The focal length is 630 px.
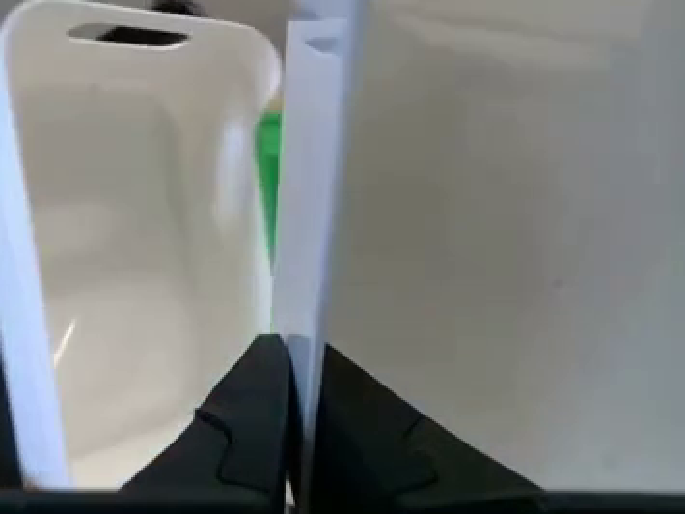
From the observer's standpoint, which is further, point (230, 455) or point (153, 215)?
point (153, 215)

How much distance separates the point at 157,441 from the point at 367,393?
0.885ft

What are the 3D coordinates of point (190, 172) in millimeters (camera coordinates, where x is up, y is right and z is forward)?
(46, -84, 335)

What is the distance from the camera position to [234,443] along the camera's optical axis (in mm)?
67

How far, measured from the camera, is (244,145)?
321mm

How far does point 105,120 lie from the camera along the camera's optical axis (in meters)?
0.297

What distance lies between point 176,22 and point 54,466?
18.4cm

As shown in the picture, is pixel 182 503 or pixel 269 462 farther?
pixel 269 462

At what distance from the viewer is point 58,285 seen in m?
0.280

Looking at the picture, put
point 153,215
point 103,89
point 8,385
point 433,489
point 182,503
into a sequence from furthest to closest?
point 153,215
point 103,89
point 8,385
point 433,489
point 182,503

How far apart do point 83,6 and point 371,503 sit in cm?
21.2

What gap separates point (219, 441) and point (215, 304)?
294mm

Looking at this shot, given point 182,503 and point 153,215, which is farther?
point 153,215

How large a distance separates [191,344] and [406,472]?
0.962 feet

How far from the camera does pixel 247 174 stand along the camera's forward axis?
12.77 inches

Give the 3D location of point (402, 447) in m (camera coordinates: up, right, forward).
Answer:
(-0.020, 0.006, 0.069)

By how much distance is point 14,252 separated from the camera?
0.208 m

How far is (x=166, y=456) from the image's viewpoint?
6.3cm

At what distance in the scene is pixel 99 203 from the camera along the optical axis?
29.8 centimetres

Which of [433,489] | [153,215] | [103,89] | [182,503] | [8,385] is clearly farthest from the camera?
[153,215]

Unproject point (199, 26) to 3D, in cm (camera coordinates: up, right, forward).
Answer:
(10.1, -6.3, 26.6)

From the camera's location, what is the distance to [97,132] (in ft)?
0.965

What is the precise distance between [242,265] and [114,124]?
10.0cm
